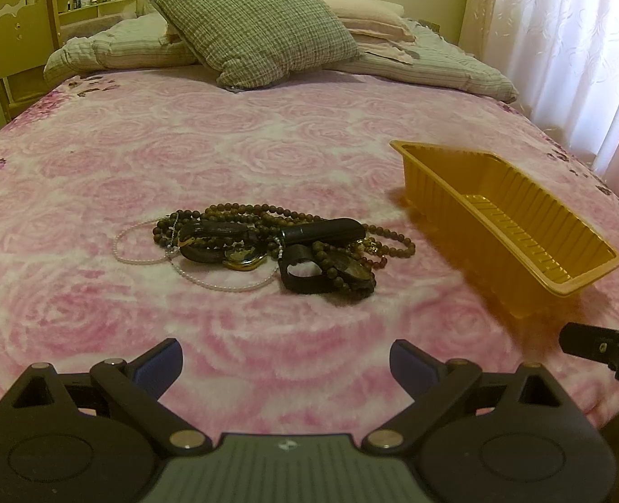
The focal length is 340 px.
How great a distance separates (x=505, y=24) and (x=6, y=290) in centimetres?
226.2

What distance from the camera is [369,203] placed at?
1.273 ft

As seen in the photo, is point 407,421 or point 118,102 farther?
point 118,102

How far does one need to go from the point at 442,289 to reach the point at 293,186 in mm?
207

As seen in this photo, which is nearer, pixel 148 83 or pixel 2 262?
pixel 2 262

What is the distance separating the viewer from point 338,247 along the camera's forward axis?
0.955 feet

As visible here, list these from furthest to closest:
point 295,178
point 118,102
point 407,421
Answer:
point 118,102 > point 295,178 > point 407,421

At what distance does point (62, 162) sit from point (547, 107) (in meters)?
1.929

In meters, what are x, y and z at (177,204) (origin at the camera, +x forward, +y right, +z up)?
(0.335, -0.138, 0.051)

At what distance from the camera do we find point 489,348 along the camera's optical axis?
233 mm

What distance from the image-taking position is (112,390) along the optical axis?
0.070 m

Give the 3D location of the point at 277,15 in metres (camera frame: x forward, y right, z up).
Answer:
(0.636, -0.064, 0.545)

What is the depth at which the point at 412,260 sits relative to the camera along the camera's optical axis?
0.315 m

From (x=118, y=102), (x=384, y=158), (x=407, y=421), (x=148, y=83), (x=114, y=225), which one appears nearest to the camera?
(x=407, y=421)

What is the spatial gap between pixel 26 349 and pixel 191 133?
1.293 feet

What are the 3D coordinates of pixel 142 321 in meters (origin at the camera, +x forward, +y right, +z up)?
(0.212, -0.116, -0.049)

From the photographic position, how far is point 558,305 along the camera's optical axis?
0.921 feet

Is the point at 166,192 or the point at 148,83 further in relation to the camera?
the point at 148,83

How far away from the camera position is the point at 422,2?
67.45 inches

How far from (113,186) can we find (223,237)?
0.193 meters

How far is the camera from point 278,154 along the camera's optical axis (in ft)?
1.478

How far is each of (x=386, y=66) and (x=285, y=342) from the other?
92.5 centimetres

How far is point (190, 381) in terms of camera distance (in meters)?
0.184
